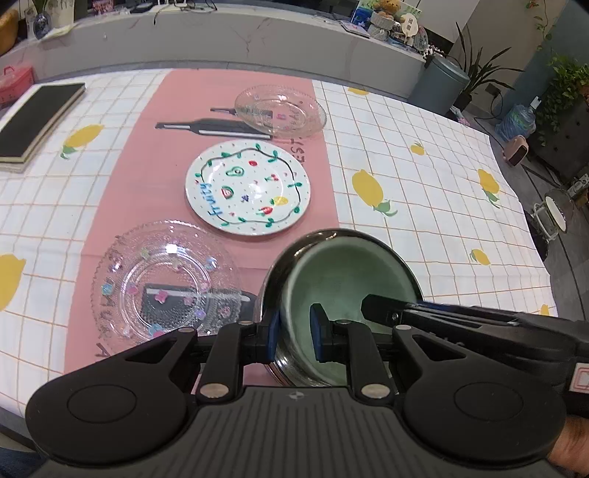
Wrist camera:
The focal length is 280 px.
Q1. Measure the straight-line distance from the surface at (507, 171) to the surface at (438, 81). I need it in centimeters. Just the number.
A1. 91.5

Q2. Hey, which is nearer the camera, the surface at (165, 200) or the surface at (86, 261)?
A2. surface at (86, 261)

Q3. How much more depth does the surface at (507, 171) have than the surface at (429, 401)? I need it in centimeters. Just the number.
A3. 147.6

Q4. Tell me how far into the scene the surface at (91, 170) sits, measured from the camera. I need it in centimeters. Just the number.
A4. 28.7

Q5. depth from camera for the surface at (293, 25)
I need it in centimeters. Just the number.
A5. 108.9

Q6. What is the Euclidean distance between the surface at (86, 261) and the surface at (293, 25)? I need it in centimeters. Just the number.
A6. 145.9

